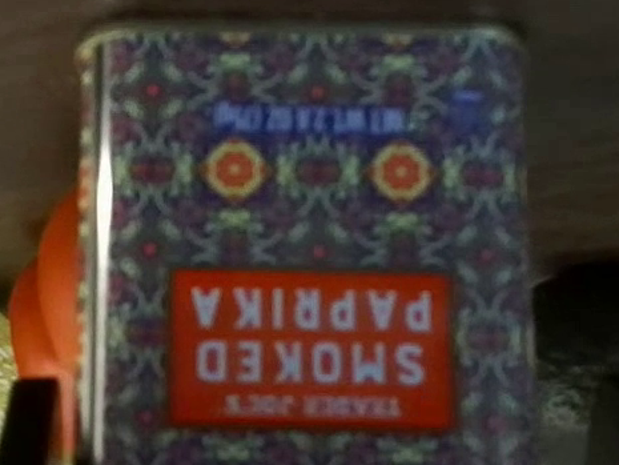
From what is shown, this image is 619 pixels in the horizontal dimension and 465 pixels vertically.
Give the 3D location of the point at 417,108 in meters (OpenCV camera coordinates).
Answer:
(0.014, -0.016, 0.138)

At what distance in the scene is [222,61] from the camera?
0.136m

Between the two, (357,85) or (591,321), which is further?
(591,321)

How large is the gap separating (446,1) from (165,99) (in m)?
0.039

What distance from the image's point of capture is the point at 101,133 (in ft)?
0.438

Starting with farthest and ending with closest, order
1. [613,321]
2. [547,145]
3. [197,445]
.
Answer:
[613,321] → [547,145] → [197,445]

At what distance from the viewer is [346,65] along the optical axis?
138 mm

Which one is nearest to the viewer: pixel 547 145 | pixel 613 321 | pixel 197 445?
pixel 197 445

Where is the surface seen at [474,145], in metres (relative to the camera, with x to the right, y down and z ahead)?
(0.021, -0.011, 0.138)

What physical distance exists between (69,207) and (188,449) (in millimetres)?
84

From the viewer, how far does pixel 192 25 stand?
0.136m

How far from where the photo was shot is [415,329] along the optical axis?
0.132 m

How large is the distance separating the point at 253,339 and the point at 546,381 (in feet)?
0.545

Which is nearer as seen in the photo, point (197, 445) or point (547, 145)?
point (197, 445)

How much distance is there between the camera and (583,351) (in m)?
0.275

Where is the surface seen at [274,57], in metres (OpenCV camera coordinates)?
(-0.005, -0.024, 0.137)

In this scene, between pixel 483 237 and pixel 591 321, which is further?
pixel 591 321

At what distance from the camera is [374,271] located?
133 mm

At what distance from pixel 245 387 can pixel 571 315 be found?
0.173m

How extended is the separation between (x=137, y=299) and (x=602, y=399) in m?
0.081

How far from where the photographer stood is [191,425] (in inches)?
4.92

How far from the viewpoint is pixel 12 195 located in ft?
0.704

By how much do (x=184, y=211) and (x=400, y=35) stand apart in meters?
0.038
